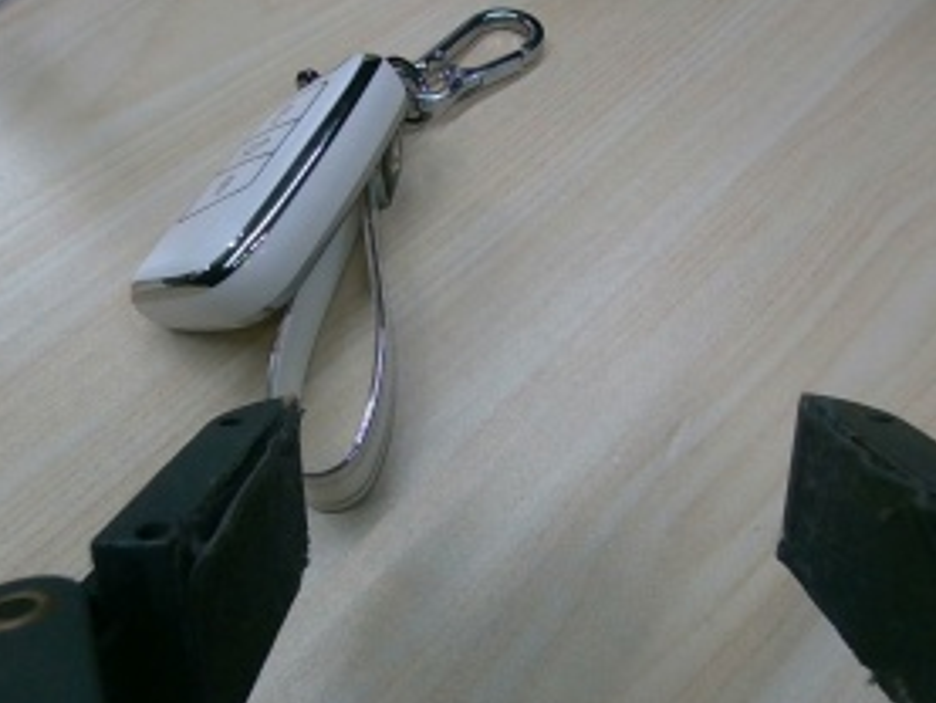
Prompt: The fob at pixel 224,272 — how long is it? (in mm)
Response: The true length of the fob at pixel 224,272, not its pixel size, is 69 mm.

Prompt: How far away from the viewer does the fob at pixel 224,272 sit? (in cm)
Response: The camera sees the fob at pixel 224,272 at a depth of 13.1 cm.

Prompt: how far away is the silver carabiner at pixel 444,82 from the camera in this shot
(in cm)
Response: The range from the camera to the silver carabiner at pixel 444,82 is 18.4 cm.

